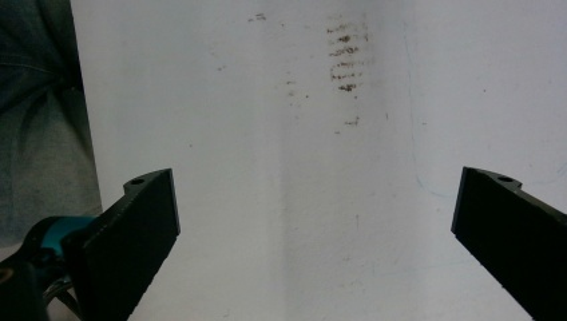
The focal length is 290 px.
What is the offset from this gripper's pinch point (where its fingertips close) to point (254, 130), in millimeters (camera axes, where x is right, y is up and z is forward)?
(-35, 34, 160)

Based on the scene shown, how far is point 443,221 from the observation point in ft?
0.965

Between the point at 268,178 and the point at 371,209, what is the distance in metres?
0.106

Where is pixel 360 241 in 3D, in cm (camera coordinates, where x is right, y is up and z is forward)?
(7.7, -8.1, 28.8)

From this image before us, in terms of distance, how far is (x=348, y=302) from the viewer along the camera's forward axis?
0.952 ft

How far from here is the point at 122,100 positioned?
0.855 feet

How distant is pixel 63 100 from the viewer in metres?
0.359

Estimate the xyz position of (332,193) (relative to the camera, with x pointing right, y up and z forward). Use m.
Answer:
(0.048, -0.032, 0.283)

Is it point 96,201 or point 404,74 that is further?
point 96,201

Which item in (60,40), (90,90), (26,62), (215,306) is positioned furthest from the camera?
(60,40)

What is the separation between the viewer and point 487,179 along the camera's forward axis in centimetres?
8.2

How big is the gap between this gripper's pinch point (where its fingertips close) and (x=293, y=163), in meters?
0.165

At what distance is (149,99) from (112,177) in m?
0.078

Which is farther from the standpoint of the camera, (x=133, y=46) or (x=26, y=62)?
(x=26, y=62)

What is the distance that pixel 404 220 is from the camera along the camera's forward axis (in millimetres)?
291

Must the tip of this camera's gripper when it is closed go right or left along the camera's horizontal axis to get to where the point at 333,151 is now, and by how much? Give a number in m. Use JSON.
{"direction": "right", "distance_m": 0.040}

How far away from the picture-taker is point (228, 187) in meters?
0.274

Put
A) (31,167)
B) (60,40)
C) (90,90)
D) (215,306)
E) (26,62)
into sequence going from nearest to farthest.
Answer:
1. (90,90)
2. (215,306)
3. (31,167)
4. (26,62)
5. (60,40)

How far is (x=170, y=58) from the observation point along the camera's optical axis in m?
0.262

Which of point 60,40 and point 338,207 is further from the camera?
point 60,40

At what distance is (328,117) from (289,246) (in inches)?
5.14

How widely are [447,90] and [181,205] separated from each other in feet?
0.920

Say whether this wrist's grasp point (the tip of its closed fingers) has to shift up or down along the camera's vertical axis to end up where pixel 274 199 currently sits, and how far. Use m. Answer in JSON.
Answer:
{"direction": "down", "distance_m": 0.032}

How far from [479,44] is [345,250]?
0.243 meters

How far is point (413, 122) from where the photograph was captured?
0.285 meters

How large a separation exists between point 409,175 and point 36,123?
41.5cm

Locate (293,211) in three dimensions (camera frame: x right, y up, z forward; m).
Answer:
(0.010, -0.050, 0.280)
